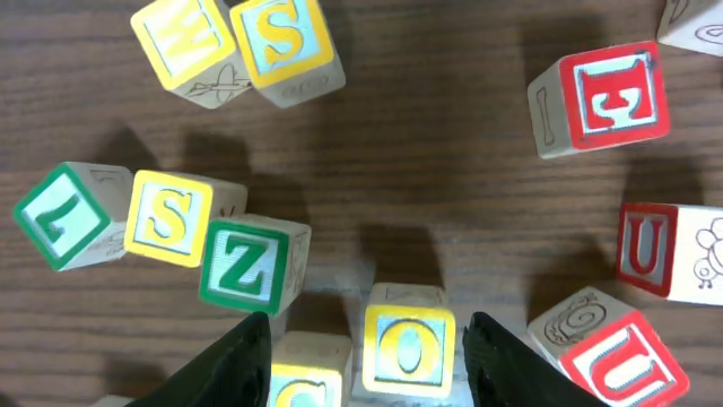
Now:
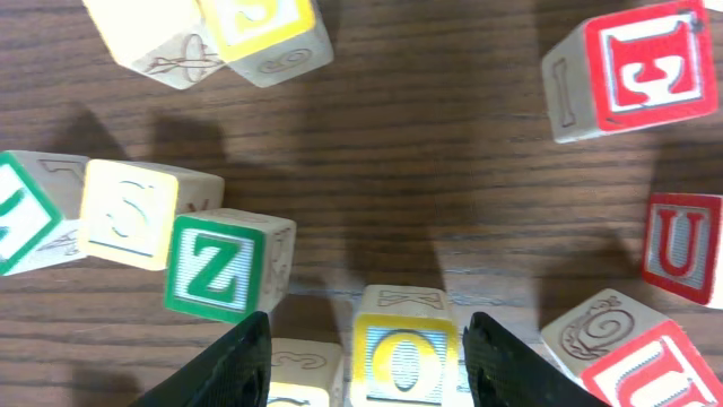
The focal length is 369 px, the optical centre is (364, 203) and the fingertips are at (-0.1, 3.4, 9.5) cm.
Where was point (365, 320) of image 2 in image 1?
[375, 310]
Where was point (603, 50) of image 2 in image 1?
[575, 82]
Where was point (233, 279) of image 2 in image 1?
[260, 274]
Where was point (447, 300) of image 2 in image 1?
[446, 296]
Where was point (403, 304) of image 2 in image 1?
[407, 298]
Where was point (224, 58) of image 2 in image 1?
[255, 84]
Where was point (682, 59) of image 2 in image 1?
[640, 90]
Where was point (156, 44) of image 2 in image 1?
[197, 72]
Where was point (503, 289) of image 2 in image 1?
[495, 288]
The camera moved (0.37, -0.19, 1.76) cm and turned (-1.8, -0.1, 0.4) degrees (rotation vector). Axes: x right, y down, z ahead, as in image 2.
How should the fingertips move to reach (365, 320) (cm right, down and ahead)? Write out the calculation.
Same point in image 1: (375, 310)
Lens distortion: small
With the camera's turn undone = (375, 310) rotated by (1.8, 0.1, -0.4) degrees = (376, 297)
Parallax in y = 297 − 320 = -23 px
Pixels from centre = 297 − 203 = 94 px
Depth = (focal length × move down − pixels from centre × move ahead) / parallax = (369 × (-0.19) − 94 × 1.76) / (-23) = (-70.11 − 165.44) / (-23) = -235.55 / (-23) = 10.2 cm
Right of the camera = (x − centre x) × depth / focal length = (365 − 364) × 10.2 / 369 = 0.0 cm
Down from the camera = (y − centre y) × depth / focal length = (320 − 203) × 10.2 / 369 = 3.2 cm
From the fingertips = (right, down, depth) − fingertips = (0.0, 3.2, 10.2) − (-0.1, 3.4, 9.5) = (0.1, -0.2, 0.7) cm
Between the fingers? maybe
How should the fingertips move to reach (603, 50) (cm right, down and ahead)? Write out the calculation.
Same point in image 1: (575, 82)
Lens distortion: small
With the camera's turn undone = (575, 82) rotated by (1.8, 0.1, -0.4) degrees = (577, 67)
Parallax in x = 577 − 603 = -26 px
Pixels from centre = 577 − 364 = 213 px
Depth = (focal length × move right − pixels from centre × move ahead) / parallax = (369 × 0.37 − 213 × 1.76) / (-26) = (136.53 − 374.88) / (-26) = -238.35 / (-26) = 9.2 cm
Right of the camera = (x − centre x) × depth / focal length = (603 − 364) × 9.2 / 369 = 6.0 cm
Down from the camera = (y − centre y) × depth / focal length = (50 − 203) × 9.2 / 369 = -3.8 cm
From the fingertips = (right, down, depth) − fingertips = (6.0, -3.8, 9.2) − (-0.1, 3.4, 9.5) = (6.1, -7.2, -0.3) cm
Between the fingers? no
